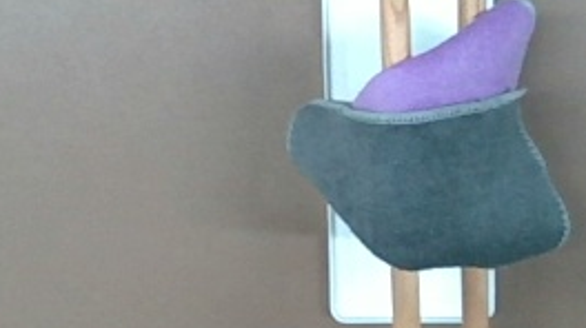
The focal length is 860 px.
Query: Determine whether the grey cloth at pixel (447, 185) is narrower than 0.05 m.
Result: no
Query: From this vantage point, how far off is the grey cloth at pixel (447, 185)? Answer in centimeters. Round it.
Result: ~43 cm
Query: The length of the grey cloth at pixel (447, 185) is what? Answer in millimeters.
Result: ~124 mm
